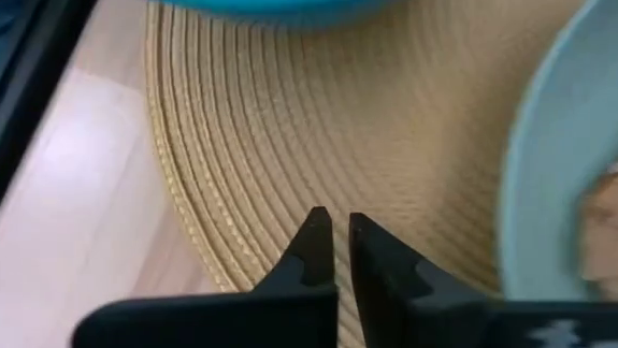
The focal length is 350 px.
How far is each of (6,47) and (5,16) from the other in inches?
0.58

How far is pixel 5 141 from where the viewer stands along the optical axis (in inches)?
5.44

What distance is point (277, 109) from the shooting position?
0.127m

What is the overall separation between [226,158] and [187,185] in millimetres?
16

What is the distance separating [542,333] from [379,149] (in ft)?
0.306

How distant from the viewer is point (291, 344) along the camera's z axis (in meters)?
0.036

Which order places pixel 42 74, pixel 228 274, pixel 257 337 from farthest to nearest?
1. pixel 42 74
2. pixel 228 274
3. pixel 257 337

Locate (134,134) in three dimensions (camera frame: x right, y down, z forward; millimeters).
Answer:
(-68, -15, 136)

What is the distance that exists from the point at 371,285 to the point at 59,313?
0.402ft

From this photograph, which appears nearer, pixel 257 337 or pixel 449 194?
pixel 257 337

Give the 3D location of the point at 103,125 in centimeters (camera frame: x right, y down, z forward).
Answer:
(-8.1, -1.9, 13.8)

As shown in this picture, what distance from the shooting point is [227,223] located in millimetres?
120

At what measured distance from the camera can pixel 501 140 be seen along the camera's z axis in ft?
0.401

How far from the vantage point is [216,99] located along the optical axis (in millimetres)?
129

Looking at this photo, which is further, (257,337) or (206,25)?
(206,25)

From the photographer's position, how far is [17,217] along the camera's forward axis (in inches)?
5.36

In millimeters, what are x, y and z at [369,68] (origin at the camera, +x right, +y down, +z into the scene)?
(22, -39, 129)

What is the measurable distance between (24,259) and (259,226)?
0.095m

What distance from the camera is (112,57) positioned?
142 mm

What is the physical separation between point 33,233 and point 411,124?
0.149m

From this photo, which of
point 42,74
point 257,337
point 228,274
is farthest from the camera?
point 42,74

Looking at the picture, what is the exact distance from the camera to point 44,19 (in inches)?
5.69

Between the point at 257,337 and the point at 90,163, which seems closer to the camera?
the point at 257,337
